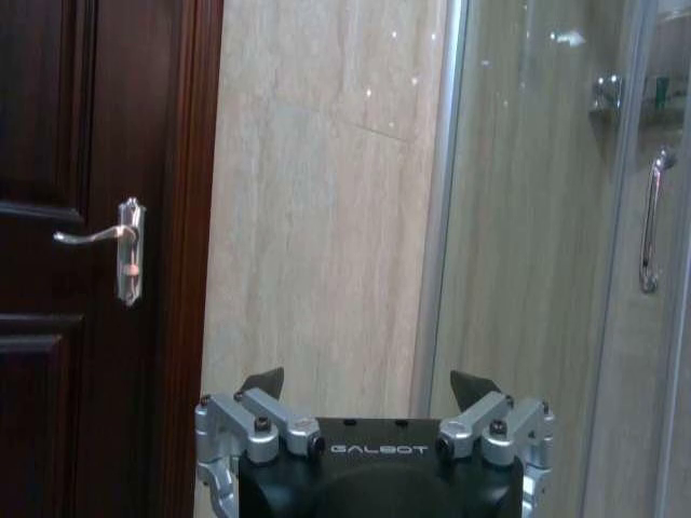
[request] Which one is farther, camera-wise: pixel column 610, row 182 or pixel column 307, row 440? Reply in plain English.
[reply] Of pixel column 610, row 182 and pixel column 307, row 440, the more remote from the camera is pixel column 610, row 182.
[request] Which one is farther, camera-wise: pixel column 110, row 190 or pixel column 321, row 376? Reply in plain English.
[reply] Of pixel column 110, row 190 and pixel column 321, row 376, the more remote from the camera is pixel column 321, row 376.
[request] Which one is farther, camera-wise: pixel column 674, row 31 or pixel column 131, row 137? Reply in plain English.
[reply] Of pixel column 674, row 31 and pixel column 131, row 137, the more remote from the camera is pixel column 131, row 137.
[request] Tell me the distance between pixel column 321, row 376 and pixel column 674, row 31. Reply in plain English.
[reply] Straight-line distance, pixel column 321, row 376 to pixel column 674, row 31: 0.711 m.
